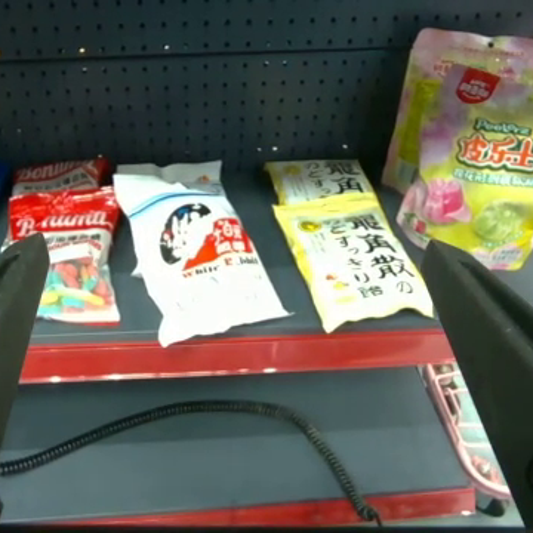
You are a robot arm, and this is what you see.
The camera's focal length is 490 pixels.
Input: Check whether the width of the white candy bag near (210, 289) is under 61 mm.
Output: nope
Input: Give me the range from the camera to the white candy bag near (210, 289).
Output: Somewhere near 457 mm.
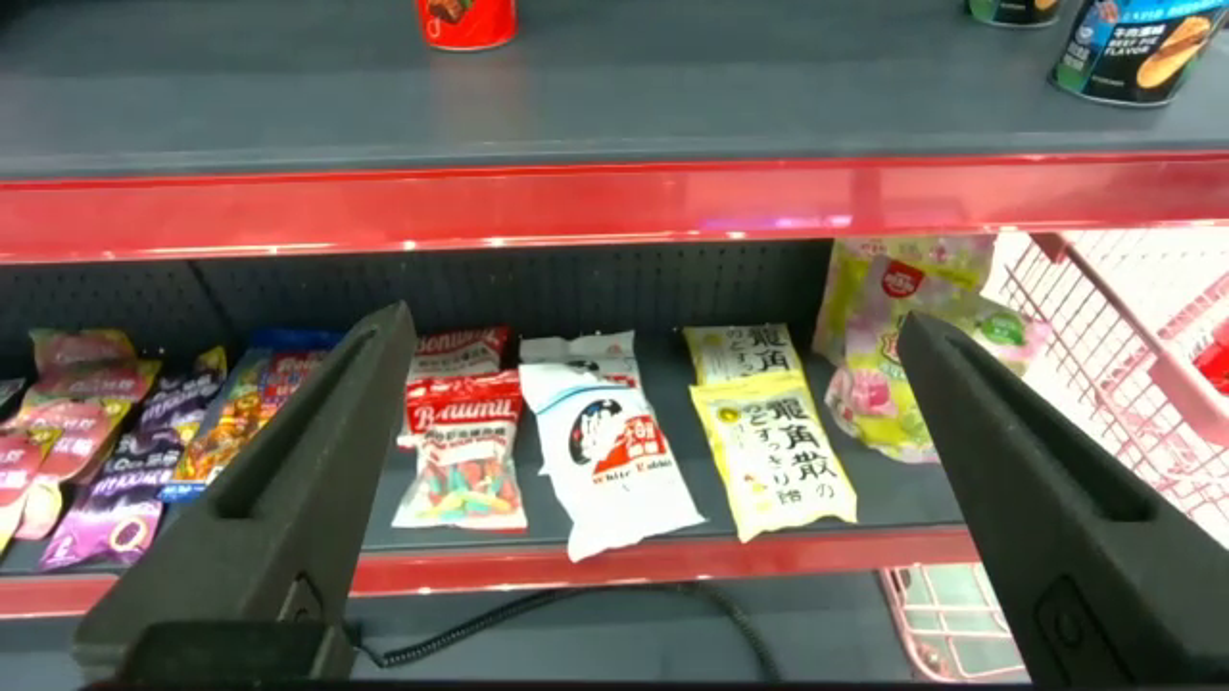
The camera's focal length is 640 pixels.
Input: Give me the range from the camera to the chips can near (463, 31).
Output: Somewhere near 401 mm.
